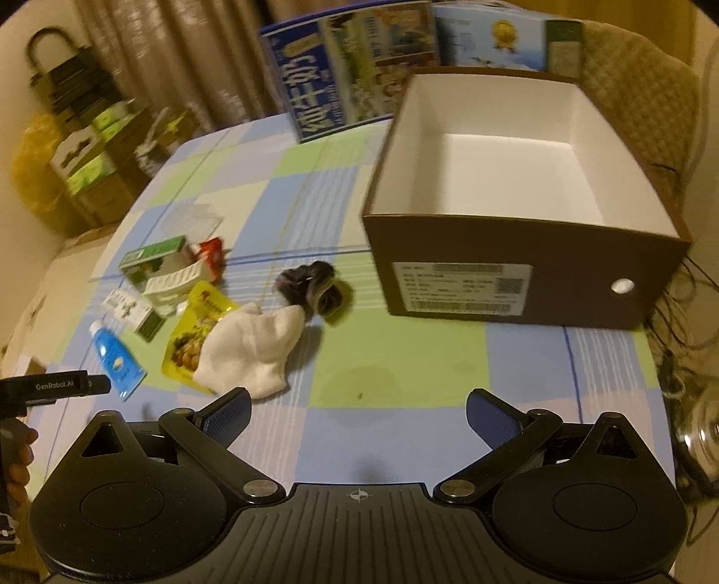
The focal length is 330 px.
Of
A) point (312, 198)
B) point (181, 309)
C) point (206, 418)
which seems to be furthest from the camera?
point (312, 198)

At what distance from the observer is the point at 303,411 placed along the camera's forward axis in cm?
26.9

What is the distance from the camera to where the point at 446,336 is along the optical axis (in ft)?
0.930

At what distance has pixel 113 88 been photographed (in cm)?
126.6

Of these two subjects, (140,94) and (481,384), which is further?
(140,94)

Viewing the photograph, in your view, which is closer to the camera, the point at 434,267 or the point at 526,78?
the point at 434,267

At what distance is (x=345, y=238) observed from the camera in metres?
0.379

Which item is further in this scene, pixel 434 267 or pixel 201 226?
pixel 201 226

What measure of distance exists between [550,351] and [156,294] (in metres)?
0.411

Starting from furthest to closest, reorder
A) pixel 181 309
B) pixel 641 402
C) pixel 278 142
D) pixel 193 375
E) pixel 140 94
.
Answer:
pixel 140 94 → pixel 278 142 → pixel 181 309 → pixel 193 375 → pixel 641 402

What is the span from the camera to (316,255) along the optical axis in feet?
1.225

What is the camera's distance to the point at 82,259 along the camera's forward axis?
110.7 centimetres

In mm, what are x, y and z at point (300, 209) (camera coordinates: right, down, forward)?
(-77, -136, 430)

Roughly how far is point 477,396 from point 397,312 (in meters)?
0.188

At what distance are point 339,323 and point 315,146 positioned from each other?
1.203 ft

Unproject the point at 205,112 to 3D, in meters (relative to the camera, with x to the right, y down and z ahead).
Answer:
(-0.825, -1.072, 1.454)

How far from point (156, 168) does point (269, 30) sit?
0.971 metres

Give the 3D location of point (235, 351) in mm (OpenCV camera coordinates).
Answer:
(-102, 33, 267)

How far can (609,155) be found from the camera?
27.2 centimetres

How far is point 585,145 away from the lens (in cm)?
34.2

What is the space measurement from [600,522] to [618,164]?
370 millimetres

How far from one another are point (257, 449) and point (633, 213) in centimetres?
40.9

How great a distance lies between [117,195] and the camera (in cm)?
103.9
